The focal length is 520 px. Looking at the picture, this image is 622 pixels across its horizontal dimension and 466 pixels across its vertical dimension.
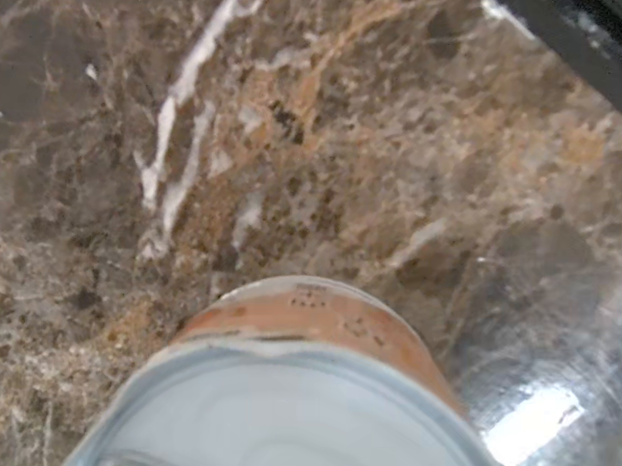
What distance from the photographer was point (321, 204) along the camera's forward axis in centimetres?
13.3

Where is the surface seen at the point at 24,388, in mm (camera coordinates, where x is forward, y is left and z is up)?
(138, 84, -43)

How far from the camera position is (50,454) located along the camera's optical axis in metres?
0.139

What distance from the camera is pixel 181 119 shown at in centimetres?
13.2

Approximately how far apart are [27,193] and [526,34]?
13.0 centimetres

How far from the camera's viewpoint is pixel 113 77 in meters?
0.132

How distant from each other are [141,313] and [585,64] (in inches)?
4.81

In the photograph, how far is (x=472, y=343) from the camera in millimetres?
134

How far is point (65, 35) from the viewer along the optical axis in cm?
13.2

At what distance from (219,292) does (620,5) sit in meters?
0.122

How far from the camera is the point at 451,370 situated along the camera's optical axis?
0.134 meters

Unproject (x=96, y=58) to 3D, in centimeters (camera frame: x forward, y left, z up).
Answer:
(13.2, 5.7, 4.3)

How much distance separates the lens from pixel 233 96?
0.432 feet

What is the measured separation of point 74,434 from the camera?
0.138m

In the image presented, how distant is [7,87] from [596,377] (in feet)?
0.541

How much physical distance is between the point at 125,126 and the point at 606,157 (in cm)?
11.5

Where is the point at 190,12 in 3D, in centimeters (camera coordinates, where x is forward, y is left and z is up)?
(13.1, 3.1, 5.2)

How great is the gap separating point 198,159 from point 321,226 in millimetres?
36
